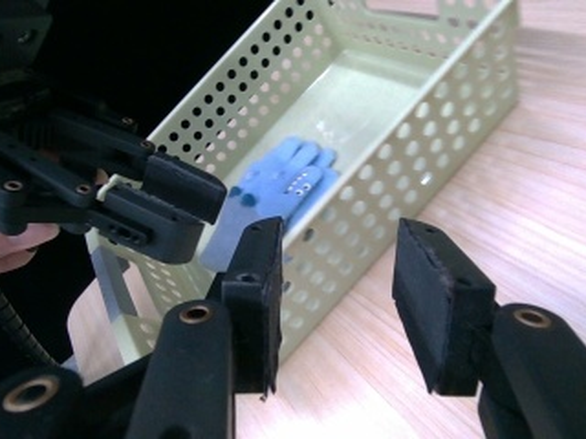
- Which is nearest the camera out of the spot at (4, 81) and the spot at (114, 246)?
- the spot at (4, 81)
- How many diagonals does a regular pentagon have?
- A regular pentagon has five diagonals.
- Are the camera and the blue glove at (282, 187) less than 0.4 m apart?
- yes
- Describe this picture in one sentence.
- Black robotic grippers are positioned around a pale green perforated basket holding a blue glove on a light wood-grain table.
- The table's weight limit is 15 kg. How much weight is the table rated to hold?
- The table is rated to hold 15 kg.
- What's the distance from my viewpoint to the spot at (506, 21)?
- 0.210 m
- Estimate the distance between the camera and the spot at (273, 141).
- 0.386 m
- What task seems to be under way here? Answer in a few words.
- Putting a glove in or taking it out of a basket
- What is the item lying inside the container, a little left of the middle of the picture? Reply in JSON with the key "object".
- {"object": "blue glove"}
